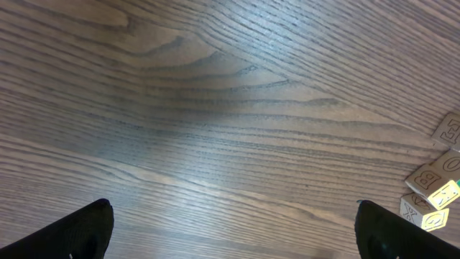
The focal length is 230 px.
Operator: Does the pale block @ (446,134) appear on the left or right relative to the tool tip?
Robot: Right, as far as I can tell.
Operator: The numbered block @ (417,211): how far in front of the fingers, along the direction the hand points?
Robot: Around 4.7 inches forward.
Operator: Distance from the jaw tips to the pale block @ (446,134) along the approach axis?
Robot: Roughly 5.3 inches ahead of the tips.
